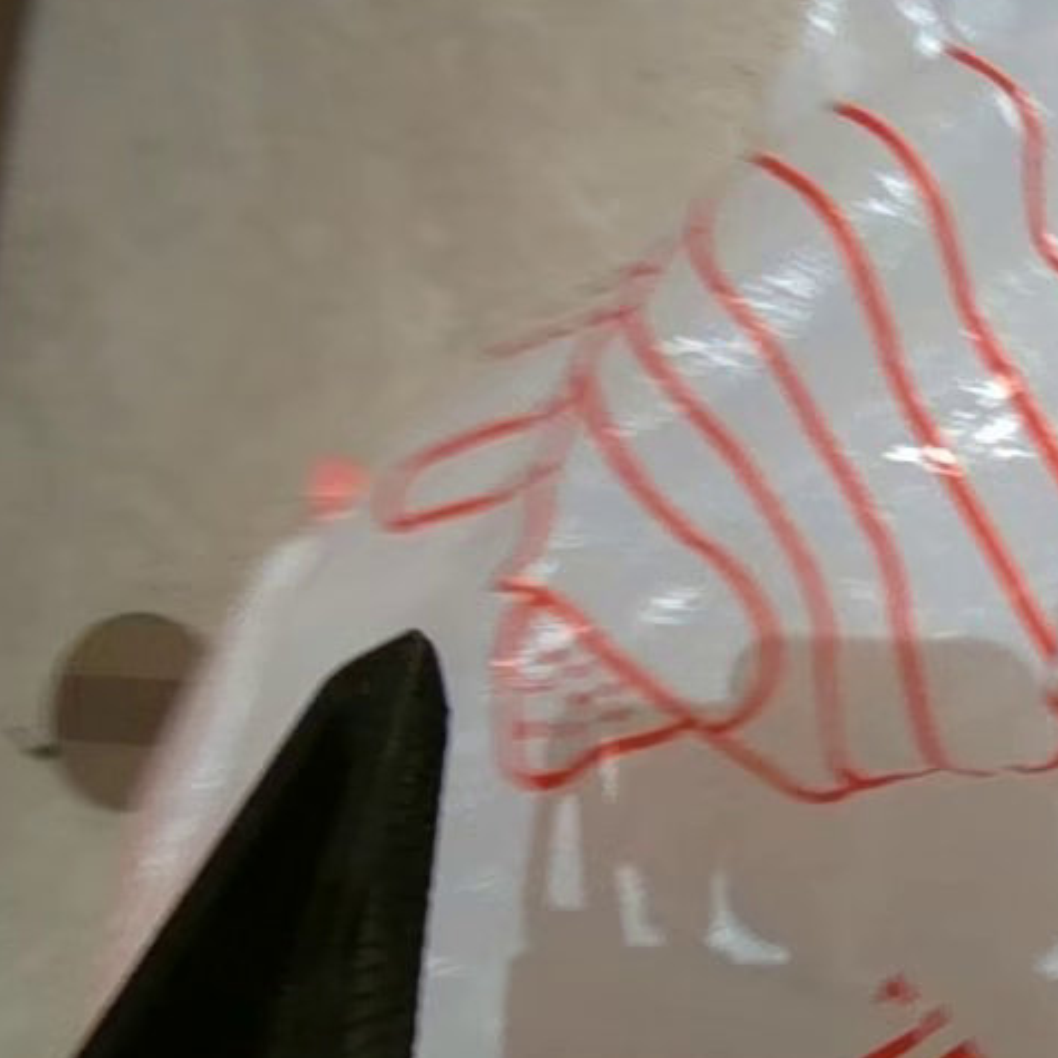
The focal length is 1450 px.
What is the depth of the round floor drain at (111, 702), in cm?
41.2
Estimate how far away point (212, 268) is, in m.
0.409
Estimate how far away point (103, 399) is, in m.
0.414
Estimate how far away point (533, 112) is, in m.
0.391
